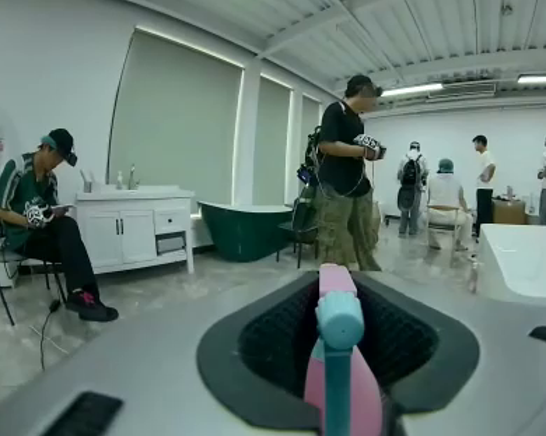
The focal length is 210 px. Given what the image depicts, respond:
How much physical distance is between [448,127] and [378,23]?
9.090 ft

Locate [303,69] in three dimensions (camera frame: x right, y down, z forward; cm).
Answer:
(38.5, -256.3, 306.7)

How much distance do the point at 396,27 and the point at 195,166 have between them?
128.80 inches

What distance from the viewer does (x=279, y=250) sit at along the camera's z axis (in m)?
2.915

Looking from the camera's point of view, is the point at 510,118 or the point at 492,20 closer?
the point at 492,20

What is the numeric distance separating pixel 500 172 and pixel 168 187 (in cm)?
549.0

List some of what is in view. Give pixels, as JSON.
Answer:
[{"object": "pink spray bottle", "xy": [345, 410]}]

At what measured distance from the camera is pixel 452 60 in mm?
1797

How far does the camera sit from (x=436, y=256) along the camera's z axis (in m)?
2.363

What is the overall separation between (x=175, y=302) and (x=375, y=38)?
12.508 feet

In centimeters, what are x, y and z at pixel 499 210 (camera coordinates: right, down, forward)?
(361.6, 10.9, 221.4)

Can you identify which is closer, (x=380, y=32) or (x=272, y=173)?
(x=380, y=32)

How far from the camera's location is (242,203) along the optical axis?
3325 millimetres

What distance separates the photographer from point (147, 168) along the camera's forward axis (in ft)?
8.135

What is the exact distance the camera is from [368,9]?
1.298 meters

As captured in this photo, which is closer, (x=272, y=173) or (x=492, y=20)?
(x=492, y=20)

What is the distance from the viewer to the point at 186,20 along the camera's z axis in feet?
6.180

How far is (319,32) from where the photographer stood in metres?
2.125
